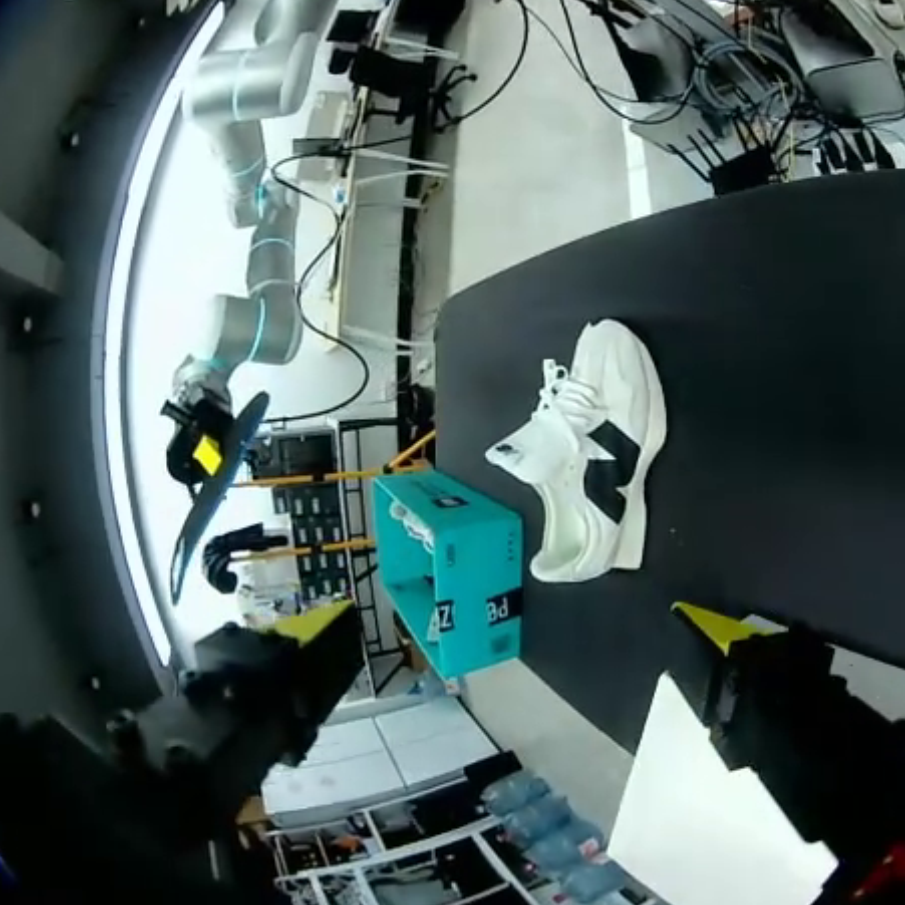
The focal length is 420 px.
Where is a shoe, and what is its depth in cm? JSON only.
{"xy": [586, 450], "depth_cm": 41.4}
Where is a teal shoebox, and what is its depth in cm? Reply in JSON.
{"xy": [452, 590], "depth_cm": 63.4}
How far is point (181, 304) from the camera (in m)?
2.35
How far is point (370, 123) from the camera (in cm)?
268.3
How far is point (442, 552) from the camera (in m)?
0.61
